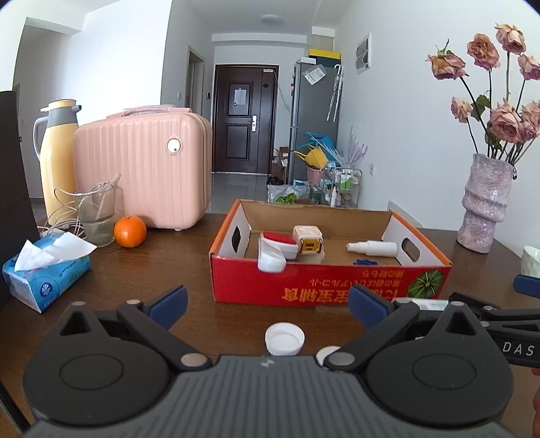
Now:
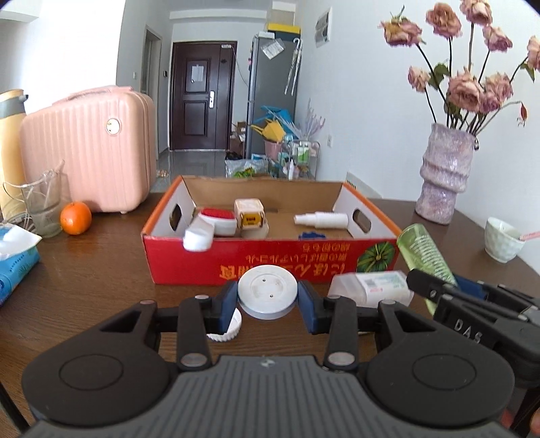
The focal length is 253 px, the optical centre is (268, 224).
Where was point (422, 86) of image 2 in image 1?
[464, 117]
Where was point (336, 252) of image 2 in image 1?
[391, 278]
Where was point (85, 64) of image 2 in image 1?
[129, 81]
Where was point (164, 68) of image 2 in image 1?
[207, 90]
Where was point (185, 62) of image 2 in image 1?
[228, 85]
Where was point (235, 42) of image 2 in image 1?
[276, 67]
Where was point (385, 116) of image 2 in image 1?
[426, 145]
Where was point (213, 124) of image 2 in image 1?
[255, 148]
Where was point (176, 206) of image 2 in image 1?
[236, 228]
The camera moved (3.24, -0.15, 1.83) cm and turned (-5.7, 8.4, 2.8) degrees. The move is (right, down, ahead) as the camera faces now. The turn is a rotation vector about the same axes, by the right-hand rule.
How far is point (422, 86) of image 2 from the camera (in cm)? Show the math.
Same point in image 1: (464, 117)
Lens distortion: too large to triangulate
Depth by eye: about 45.6 cm
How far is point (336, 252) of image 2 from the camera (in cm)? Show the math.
Same point in image 1: (391, 278)
Lens distortion: too large to triangulate
Depth by eye: about 29.1 cm
